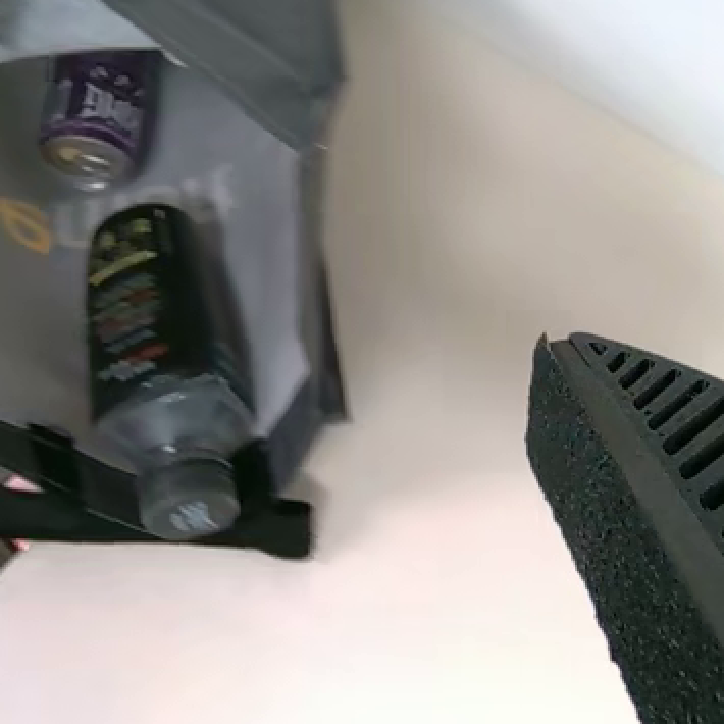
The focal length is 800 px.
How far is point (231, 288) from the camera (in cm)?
40.9
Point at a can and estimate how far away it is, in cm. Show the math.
Location: (98, 113)
Opposite edges: (41, 121), (156, 121)
Size in the image = 156 - 41 = 115 px
Physical size ~ 6.4 cm
Distance from the camera = focal length * physical size / size in the image = 800 * 6.4 / 115 = 44.5 cm
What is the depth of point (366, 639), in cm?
36.9
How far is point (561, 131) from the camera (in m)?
0.491
